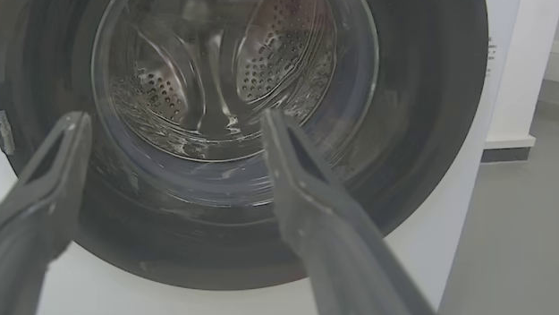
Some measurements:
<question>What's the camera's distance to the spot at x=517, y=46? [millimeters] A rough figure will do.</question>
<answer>about 1233 millimetres</answer>
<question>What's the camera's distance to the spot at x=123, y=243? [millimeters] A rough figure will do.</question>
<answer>about 482 millimetres</answer>
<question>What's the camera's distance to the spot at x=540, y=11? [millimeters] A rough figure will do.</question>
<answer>about 1208 millimetres</answer>
